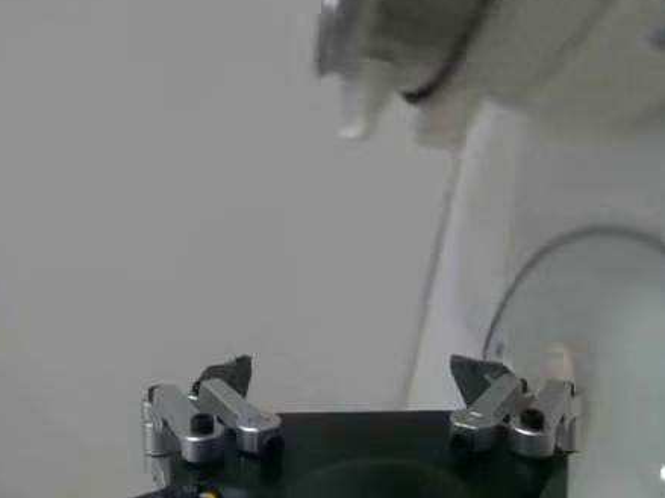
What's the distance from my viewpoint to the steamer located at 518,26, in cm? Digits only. 25.7
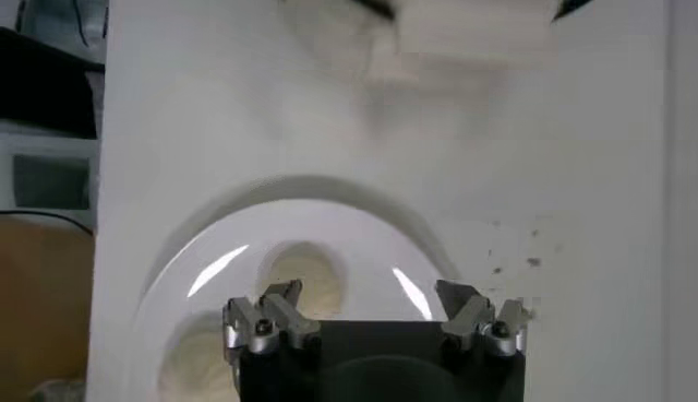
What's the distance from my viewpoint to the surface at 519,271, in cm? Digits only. 37.4
